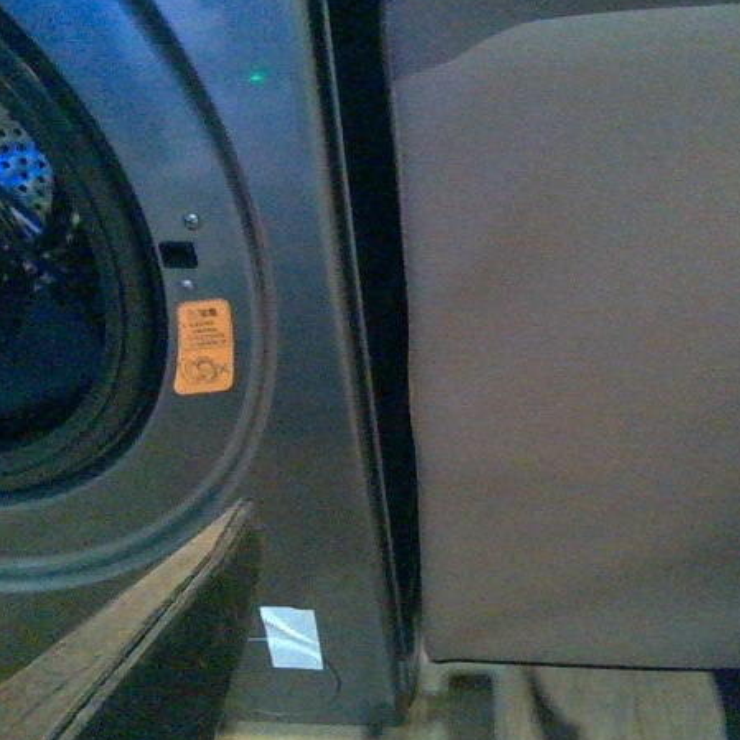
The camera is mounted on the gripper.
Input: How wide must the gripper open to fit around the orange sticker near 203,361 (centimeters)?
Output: ~3.1 cm
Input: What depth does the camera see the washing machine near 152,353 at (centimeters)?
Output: ~36.4 cm
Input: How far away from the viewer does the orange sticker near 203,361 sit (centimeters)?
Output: ~35.4 cm
